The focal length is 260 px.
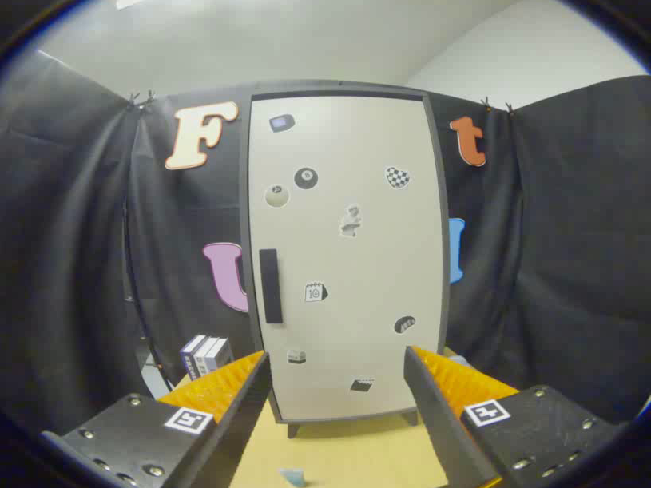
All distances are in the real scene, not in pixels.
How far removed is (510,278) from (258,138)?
4.134ft

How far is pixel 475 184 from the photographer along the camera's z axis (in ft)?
3.22

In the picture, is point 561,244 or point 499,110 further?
point 499,110

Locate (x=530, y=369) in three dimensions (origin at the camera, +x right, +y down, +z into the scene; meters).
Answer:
(1.040, 0.729, 0.873)

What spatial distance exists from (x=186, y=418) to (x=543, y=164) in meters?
1.43

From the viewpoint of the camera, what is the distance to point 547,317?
85.1 centimetres

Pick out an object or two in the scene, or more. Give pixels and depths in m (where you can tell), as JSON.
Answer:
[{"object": "light wooden bench", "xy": [347, 453]}, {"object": "closed cabinet door", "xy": [347, 257], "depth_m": 0.434}, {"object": "black cloth wall", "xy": [587, 257]}, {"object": "white ceiling", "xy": [331, 25]}]

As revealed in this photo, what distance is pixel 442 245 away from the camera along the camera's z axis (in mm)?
438

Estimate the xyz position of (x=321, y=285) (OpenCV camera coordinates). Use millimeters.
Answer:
(-7, 80, 436)

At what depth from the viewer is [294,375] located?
1.483ft

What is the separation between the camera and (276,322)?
0.42m

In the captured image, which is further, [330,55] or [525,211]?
[330,55]

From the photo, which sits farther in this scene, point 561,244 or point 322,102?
point 561,244

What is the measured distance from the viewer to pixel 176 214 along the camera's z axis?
84.0 centimetres

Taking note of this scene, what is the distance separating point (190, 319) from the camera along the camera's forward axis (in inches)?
33.78

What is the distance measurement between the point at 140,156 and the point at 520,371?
2115mm

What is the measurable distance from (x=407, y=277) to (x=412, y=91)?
450mm

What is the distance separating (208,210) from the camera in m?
0.85
